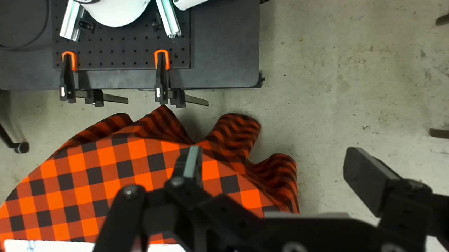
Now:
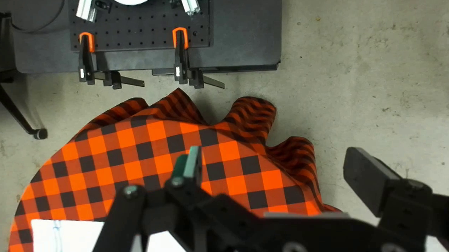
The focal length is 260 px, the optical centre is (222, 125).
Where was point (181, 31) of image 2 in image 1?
[162, 53]
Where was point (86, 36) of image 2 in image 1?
[68, 55]
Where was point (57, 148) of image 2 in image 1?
[39, 162]
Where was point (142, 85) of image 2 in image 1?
[126, 102]
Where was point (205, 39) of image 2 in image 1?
[186, 61]
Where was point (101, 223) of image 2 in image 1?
[78, 243]
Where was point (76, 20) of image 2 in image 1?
[59, 39]
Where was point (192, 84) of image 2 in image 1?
[174, 103]
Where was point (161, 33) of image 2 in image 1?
[143, 54]
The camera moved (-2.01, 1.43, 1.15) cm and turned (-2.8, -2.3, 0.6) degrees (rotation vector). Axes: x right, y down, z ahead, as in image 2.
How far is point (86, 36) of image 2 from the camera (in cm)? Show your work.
Match in image 1: (68, 55)
Lens distortion: small
Corrected for the turn = (68, 55) rotated by (2.8, 2.3, -0.6) degrees = (79, 45)
Parallax in y = 45 - 36 = 9 px, too small to triangulate
Depth ≈ 54.1 cm
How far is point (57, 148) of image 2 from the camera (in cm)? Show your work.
Match in image 1: (39, 162)
Lens distortion: small
Corrected for the turn = (39, 162) rotated by (2.8, 2.3, -0.6) degrees = (55, 150)
Parallax in x = 55 - 57 = -2 px, too small to triangulate
Depth ≈ 156.2 cm
